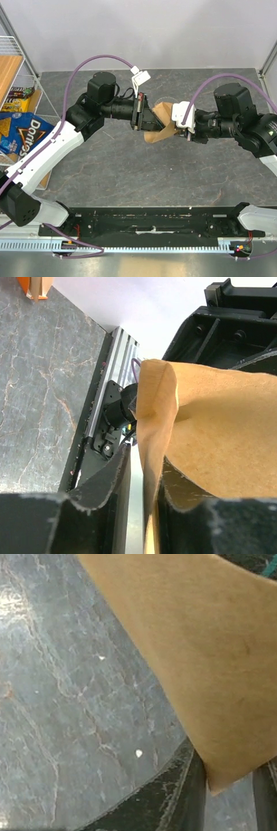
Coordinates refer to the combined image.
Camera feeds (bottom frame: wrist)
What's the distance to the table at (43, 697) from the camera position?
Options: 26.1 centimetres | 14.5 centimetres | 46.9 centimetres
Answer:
46.9 centimetres
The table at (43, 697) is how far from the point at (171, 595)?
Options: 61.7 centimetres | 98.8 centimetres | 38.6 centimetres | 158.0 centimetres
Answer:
38.6 centimetres
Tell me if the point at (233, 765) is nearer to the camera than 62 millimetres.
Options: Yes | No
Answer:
No
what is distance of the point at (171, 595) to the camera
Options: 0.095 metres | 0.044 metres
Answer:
0.095 metres
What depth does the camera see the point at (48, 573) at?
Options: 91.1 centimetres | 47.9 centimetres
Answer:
47.9 centimetres
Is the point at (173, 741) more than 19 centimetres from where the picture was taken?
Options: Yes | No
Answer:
Yes
